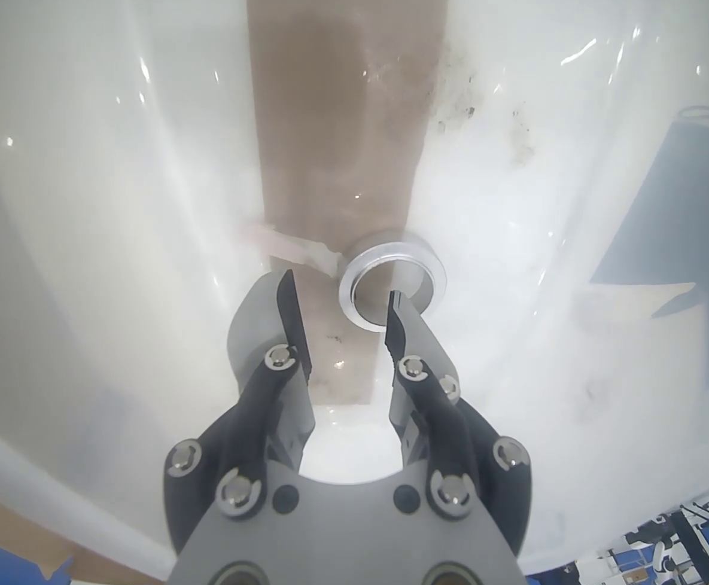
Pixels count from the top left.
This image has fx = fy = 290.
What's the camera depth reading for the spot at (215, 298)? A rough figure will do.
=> The scene depth at the spot at (215, 298) is 15 cm.
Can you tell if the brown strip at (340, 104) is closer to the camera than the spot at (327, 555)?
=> No.
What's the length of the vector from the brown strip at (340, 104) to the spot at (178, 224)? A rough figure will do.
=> The real-world distance between the brown strip at (340, 104) and the spot at (178, 224) is approximately 8 cm.
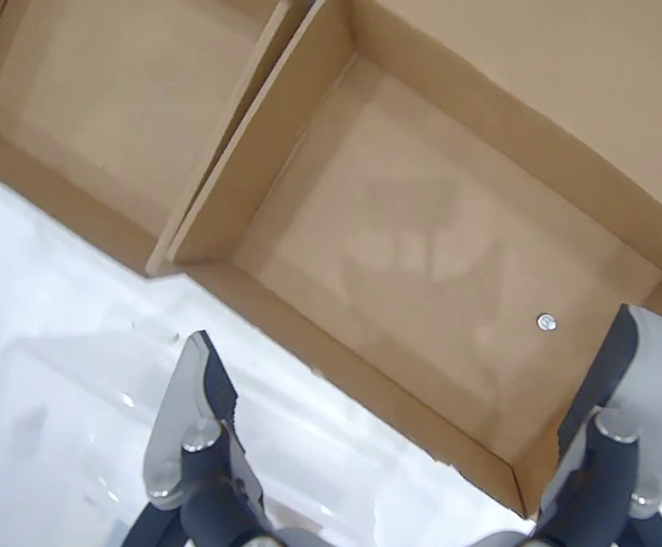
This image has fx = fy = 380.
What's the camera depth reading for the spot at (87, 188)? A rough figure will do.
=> The scene depth at the spot at (87, 188) is 38 cm.
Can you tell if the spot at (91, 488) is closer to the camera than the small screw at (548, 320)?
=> No.
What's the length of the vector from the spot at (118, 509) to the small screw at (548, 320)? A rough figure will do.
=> The real-world distance between the spot at (118, 509) and the small screw at (548, 320) is approximately 46 cm.
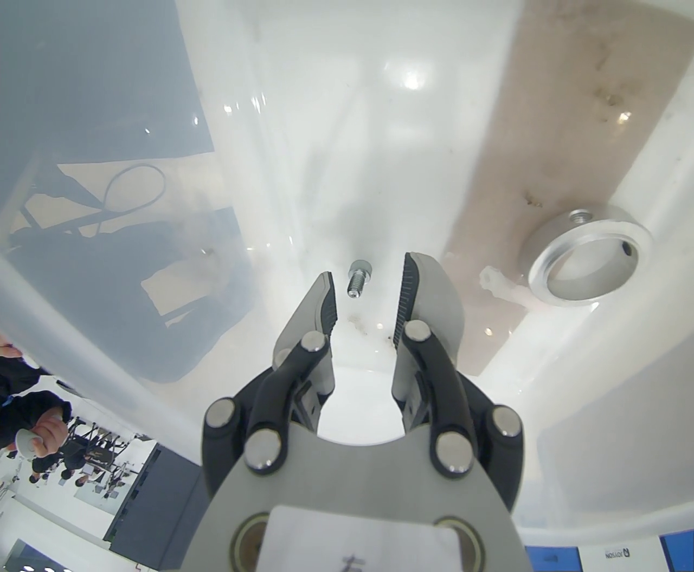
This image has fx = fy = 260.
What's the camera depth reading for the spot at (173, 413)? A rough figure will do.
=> The scene depth at the spot at (173, 413) is 8 cm.
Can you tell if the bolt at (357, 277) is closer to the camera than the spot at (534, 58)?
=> No.
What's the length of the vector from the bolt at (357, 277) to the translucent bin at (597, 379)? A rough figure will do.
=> The real-world distance between the bolt at (357, 277) and the translucent bin at (597, 379) is approximately 21 cm.
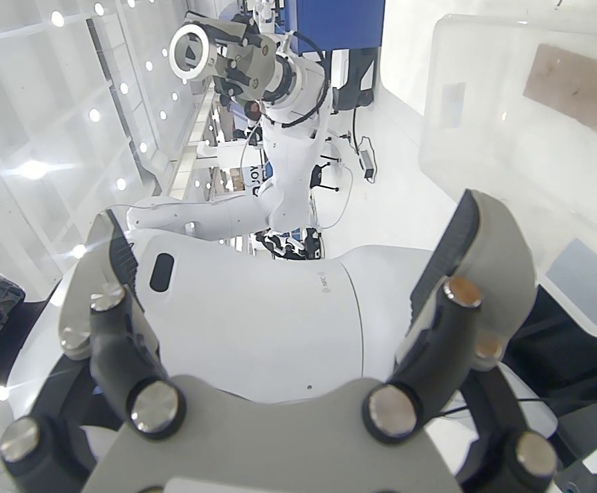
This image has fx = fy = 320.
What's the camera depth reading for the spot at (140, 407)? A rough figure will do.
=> The scene depth at the spot at (140, 407) is 6 cm.
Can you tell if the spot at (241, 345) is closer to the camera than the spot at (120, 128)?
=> Yes.
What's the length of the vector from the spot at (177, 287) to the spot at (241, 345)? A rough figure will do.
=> The real-world distance between the spot at (177, 287) and the spot at (241, 345) is approximately 11 cm.
